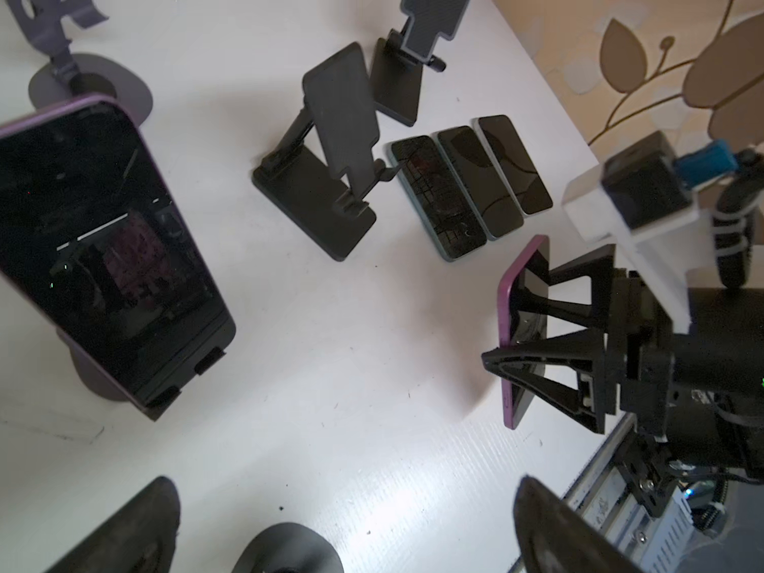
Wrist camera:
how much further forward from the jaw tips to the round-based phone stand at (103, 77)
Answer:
28 cm in the pointing direction.
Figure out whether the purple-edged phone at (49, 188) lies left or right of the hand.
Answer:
Hmm, left.
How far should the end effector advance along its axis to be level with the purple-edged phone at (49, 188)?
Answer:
I'd say 7 cm.
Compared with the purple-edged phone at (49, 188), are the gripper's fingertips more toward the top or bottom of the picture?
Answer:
The gripper's fingertips are closer to the bottom edge than the purple-edged phone at (49, 188).
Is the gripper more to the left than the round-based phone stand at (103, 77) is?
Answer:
nope
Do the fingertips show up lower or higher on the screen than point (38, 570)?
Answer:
The fingertips are higher in the photo.
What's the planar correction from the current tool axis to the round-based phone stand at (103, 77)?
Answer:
Go 21 cm left and 12 cm up.
